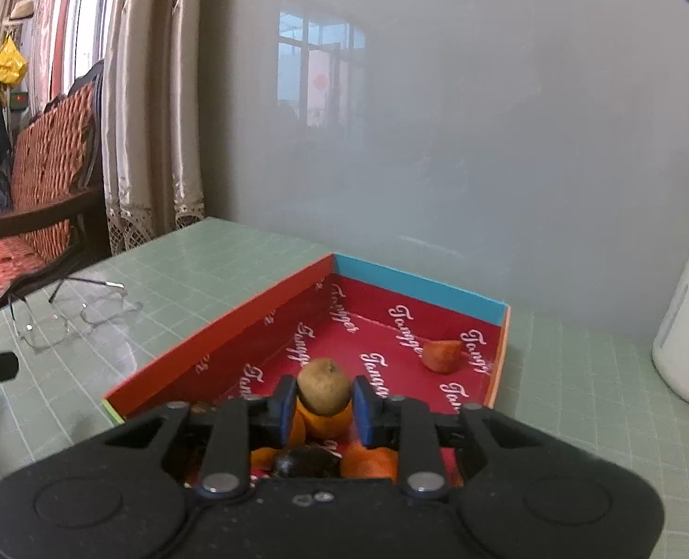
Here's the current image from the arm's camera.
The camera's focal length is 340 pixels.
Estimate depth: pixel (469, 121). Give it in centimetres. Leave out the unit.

37.8

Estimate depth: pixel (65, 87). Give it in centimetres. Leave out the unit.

115.3

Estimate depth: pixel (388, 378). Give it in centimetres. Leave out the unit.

25.3

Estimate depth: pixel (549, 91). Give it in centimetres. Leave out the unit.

31.2

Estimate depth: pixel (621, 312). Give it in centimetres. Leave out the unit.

34.0

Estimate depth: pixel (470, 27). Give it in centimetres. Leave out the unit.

32.7

